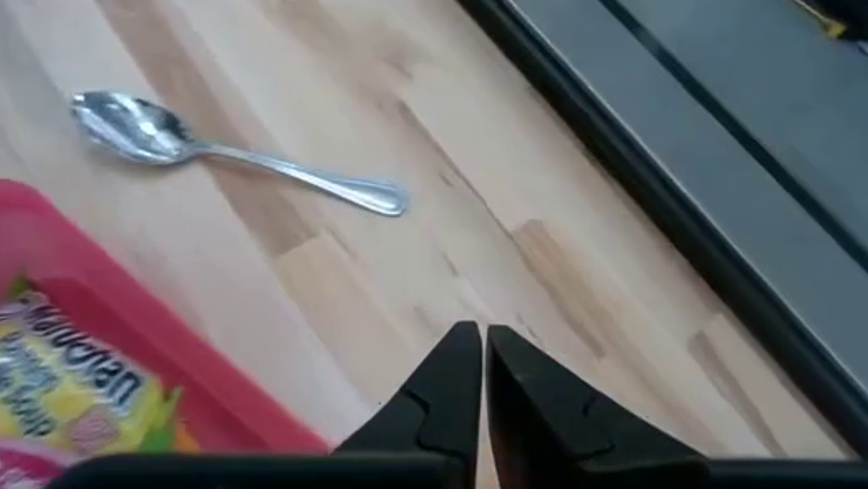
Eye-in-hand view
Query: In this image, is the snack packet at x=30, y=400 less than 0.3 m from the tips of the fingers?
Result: Yes
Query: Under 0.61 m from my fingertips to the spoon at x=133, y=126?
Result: Yes
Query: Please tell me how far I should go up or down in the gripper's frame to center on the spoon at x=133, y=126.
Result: Up: 0.020 m
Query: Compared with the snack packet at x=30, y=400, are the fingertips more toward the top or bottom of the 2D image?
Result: Top
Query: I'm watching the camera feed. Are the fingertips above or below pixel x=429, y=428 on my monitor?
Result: Above
